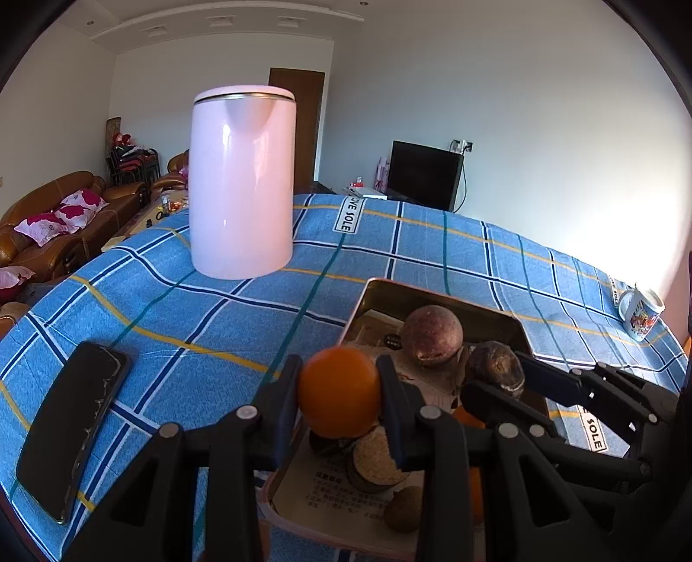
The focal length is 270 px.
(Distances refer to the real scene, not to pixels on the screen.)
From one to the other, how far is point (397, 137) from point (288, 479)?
8.470 ft

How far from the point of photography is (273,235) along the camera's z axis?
29.4cm

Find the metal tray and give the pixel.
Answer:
(437, 293)

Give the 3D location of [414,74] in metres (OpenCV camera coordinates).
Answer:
(0.668, -1.959, 1.650)

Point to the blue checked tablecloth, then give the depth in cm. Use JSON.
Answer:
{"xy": [216, 320], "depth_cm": 22.0}

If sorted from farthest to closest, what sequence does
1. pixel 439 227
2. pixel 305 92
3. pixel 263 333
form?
pixel 305 92 > pixel 439 227 > pixel 263 333

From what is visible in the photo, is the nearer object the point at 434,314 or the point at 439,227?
the point at 434,314

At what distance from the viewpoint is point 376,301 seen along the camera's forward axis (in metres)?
0.24

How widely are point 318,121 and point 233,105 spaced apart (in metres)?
4.39

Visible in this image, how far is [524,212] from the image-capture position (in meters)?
1.16

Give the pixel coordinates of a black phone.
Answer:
(72,428)

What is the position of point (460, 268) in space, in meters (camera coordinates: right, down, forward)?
(0.180, -0.041, 0.360)

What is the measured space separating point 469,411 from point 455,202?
1.82m

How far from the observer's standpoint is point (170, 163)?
9.121 ft

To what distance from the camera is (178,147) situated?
292.1 centimetres

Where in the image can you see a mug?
(640, 309)

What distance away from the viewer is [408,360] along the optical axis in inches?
8.29

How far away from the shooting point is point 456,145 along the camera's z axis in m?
1.45

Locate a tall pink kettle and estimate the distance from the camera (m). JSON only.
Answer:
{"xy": [243, 182], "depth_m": 0.238}

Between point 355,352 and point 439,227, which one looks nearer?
point 355,352

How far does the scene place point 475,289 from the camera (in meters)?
0.33

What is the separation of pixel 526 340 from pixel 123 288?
15.47 inches
